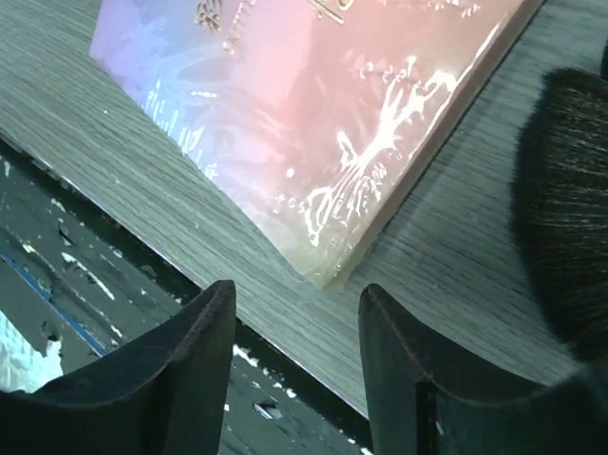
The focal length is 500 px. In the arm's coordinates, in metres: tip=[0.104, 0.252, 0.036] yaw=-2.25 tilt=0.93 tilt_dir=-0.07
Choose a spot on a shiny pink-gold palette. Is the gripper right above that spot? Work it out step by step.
Shiny pink-gold palette: at (305, 59)
Spot straight below the gripper: (318, 285)
Gap right in the picture: about -0.003 m
Gap up in the picture: about 0.069 m
Picture right, in the arm's axes = (cos(yaw), sin(yaw)) = (cos(-2.25), sin(-2.25)) = (-0.628, -0.778)
Picture up, in the arm's axes = (-sin(yaw), cos(yaw)) = (0.778, -0.628)
Move = gap right * picture right + gap up * picture up = -0.003 * (-0.628, -0.778) + 0.069 * (0.778, -0.628) = (0.056, -0.041) m
Target = tip + move = (0.104, 0.252) + (0.056, -0.041) = (0.160, 0.211) m
Length of the move = sqrt(0.056^2 + (-0.041)^2) = 0.069 m
Lined up (within 0.02 m)? 0.069 >= 0.02, so no
